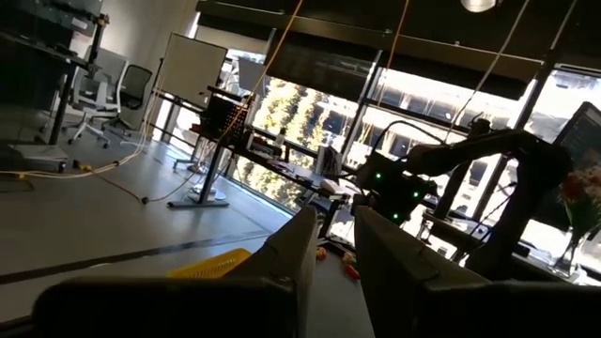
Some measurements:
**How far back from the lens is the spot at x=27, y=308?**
Approx. 130.3 cm

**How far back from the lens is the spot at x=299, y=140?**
Approx. 380.5 cm

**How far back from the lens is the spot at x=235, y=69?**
Approx. 390.7 cm

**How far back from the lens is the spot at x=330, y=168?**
Approx. 333.1 cm

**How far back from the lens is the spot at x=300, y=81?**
Approx. 379.9 cm

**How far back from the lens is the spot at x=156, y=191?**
Approx. 310.9 cm

